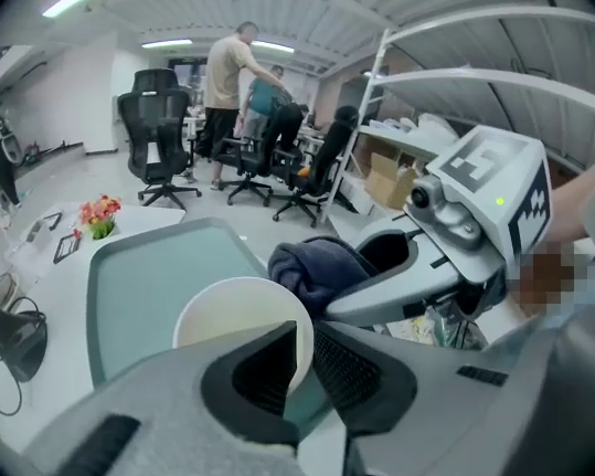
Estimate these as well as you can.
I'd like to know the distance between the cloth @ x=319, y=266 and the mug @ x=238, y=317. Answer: about 0.08 metres
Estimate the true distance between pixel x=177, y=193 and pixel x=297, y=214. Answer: about 1.33 metres
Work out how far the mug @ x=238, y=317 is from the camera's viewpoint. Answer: about 0.12 metres
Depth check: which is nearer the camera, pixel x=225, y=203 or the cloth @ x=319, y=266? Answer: the cloth @ x=319, y=266
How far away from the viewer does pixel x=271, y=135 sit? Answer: about 1.34 metres
